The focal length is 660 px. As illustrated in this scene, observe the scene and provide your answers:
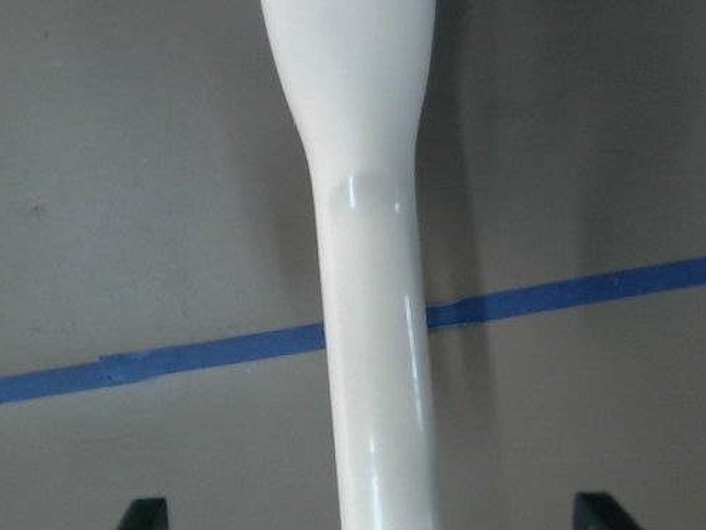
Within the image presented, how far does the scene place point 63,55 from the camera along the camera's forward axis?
184 mm

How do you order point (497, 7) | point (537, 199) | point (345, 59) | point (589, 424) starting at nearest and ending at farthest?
point (345, 59)
point (497, 7)
point (537, 199)
point (589, 424)

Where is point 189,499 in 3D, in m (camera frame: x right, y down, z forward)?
(-0.059, 0.085, 0.239)

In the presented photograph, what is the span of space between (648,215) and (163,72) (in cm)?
15.6

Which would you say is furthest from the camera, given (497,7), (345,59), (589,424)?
(589,424)

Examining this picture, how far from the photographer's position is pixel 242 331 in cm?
21.8

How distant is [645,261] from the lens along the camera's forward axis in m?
0.221

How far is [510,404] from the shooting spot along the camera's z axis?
23.5cm

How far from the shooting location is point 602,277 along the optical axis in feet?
0.727

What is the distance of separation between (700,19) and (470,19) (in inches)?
2.66

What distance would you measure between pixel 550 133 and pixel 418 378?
0.313 ft

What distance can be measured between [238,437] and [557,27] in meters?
0.167

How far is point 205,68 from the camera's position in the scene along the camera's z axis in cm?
18.9

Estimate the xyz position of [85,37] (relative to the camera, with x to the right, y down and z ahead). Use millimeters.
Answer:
(-75, -64, 183)

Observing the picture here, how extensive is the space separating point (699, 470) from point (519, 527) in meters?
0.070

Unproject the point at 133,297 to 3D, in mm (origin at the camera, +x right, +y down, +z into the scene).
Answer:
(-71, 10, 211)

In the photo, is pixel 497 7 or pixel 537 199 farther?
pixel 537 199

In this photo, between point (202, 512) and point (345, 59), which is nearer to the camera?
point (345, 59)

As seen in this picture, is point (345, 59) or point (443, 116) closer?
point (345, 59)

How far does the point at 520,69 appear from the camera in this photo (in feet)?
0.646

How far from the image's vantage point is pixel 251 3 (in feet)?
0.603

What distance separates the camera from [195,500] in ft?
0.784

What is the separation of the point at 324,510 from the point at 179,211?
0.404ft
